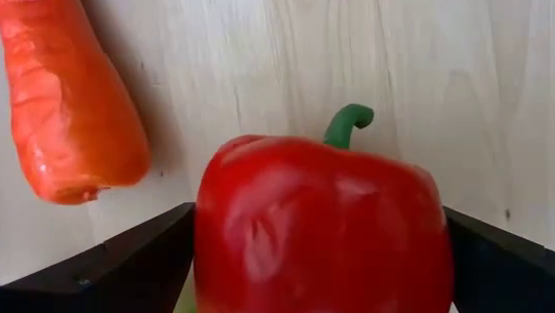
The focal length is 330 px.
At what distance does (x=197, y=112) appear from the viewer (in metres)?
0.142

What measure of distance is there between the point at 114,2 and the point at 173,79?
0.040 meters

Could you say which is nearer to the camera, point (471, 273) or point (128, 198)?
point (471, 273)

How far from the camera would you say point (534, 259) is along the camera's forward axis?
6.7 cm

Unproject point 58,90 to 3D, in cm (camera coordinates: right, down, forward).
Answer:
(-7.3, -2.2, 11.1)

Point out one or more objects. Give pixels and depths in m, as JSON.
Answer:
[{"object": "red bell pepper", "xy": [323, 240], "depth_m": 0.072}, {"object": "carrot", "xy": [62, 89], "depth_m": 0.112}]

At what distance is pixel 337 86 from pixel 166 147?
0.077 metres

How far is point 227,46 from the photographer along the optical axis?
0.139 meters

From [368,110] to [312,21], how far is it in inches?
1.99

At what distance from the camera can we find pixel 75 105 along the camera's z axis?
11.2 centimetres

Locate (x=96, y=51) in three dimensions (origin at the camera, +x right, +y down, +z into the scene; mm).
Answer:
(-66, -38, 122)

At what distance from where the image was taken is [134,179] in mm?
124

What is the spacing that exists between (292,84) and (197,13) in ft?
0.161

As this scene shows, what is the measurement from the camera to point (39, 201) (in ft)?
0.478

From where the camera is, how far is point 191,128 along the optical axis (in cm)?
14.2

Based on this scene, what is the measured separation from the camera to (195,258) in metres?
0.089

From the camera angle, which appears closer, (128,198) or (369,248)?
(369,248)

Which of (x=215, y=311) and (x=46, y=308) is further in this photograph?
(x=215, y=311)
